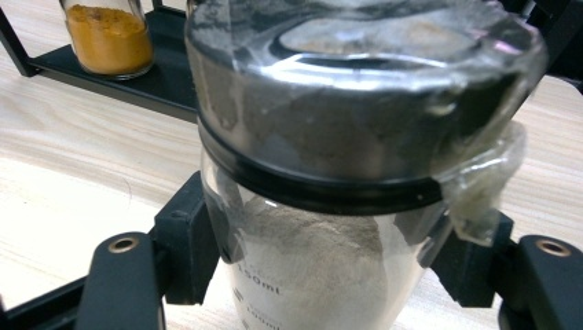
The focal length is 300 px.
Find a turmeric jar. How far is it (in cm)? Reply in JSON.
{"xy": [106, 22], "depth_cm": 24.1}
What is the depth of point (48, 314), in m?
0.059
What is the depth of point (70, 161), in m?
0.215
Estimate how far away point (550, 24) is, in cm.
13.1
